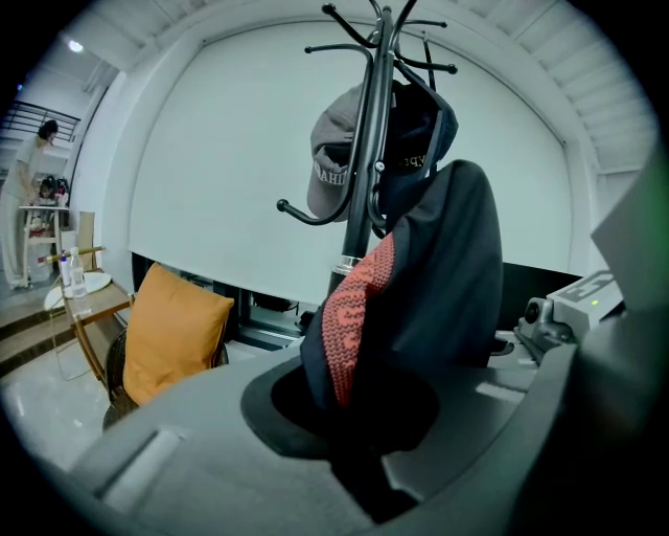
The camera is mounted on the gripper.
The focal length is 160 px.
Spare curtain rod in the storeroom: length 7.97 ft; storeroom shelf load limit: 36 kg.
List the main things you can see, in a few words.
coat rack, caps, dark fabric item, cushion, chair, table, bottles, person
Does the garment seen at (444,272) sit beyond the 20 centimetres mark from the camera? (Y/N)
N
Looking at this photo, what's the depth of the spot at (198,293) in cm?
roughly 40.0 centimetres
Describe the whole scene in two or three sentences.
This is a wide-angle view of a bright indoor space with white walls, where a black stand with curved hooks holds a grey cap and a dark cap. A dark fabric item with a red textured strip is in front of it, and an orange-tan cushion rests on a seat to the left. Further back on the left, a person in light clothing stands near a raised surface.
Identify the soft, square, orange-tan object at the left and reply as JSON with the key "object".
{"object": "cushion"}
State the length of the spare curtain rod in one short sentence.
The spare curtain rod is 7.97 ft long.
